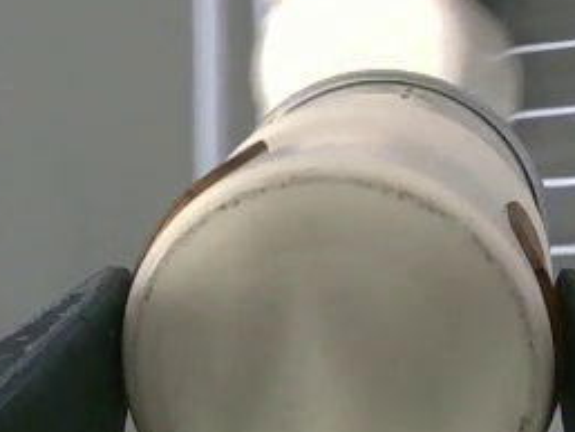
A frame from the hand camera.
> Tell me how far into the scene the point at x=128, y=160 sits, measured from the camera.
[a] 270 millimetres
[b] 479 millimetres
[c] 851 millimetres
b
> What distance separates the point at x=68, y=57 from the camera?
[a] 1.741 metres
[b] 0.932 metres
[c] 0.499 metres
c
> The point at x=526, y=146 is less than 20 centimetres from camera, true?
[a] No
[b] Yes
a
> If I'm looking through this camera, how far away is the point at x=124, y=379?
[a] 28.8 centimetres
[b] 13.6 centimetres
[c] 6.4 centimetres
b
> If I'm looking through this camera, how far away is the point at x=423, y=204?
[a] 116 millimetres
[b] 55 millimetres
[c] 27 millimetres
a
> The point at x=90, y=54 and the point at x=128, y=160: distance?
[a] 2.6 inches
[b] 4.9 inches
a
